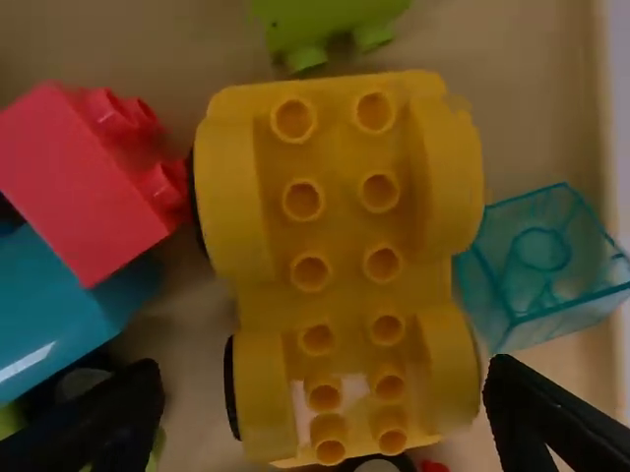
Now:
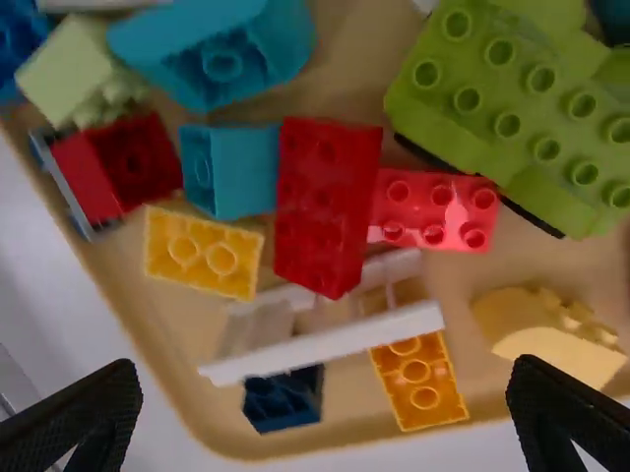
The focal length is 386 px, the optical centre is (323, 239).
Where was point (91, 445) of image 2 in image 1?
on the gripper
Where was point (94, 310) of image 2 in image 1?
out of view
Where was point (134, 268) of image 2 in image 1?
out of view
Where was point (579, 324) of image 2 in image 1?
out of view
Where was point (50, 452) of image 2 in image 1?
on the gripper
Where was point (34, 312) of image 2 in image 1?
out of view
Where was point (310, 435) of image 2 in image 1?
out of view
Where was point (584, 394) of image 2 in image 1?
on the gripper
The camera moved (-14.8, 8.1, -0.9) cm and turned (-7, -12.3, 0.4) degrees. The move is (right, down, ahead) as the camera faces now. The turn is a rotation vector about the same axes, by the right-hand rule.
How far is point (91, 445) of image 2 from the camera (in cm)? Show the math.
Match in image 1: it moves with the camera, so can't triangulate
Estimated depth ≈ 8.1 cm
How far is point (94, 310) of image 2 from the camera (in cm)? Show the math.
Match in image 1: out of view, so can't triangulate
Estimated depth ≈ 20.6 cm
